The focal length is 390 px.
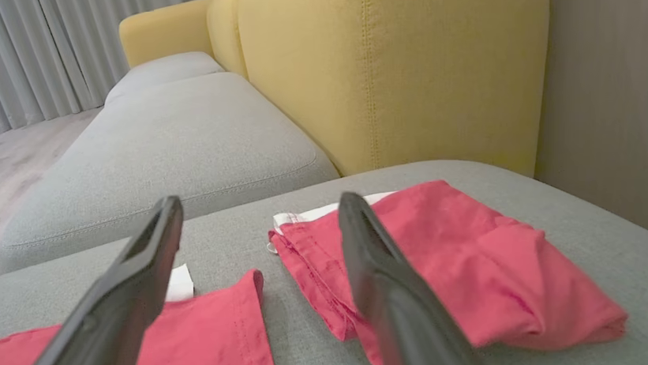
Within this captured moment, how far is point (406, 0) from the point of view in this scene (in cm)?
51.6

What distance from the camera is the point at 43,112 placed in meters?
3.035

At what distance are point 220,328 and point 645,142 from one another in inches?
23.30

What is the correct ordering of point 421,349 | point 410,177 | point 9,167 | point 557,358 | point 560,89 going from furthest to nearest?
point 9,167, point 560,89, point 410,177, point 557,358, point 421,349

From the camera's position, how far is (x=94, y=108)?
10.241 feet

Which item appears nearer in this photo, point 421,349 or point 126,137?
point 421,349

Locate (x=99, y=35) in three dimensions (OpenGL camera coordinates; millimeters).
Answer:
(-1886, 1254, -3001)

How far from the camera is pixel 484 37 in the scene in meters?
0.564

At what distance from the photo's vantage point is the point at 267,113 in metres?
0.832

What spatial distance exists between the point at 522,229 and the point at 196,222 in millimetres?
307

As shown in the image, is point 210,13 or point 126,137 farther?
point 210,13

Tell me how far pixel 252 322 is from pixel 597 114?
59.0cm

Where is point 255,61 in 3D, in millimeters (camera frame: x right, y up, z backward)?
(-231, 410, -1289)

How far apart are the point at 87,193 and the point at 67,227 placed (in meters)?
0.071

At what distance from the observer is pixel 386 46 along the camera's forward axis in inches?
21.08

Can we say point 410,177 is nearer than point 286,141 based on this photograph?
Yes

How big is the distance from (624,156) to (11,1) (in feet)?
12.589

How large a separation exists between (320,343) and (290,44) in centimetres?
69.6

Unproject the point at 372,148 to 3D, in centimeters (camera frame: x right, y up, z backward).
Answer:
(7.0, 5.1, -60.6)

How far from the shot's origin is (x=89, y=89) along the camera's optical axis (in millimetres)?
3112

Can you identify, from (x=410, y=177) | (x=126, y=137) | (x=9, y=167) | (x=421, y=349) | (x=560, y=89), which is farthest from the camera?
(x=9, y=167)

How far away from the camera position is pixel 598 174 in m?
0.630

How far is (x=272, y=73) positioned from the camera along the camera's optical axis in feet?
3.395
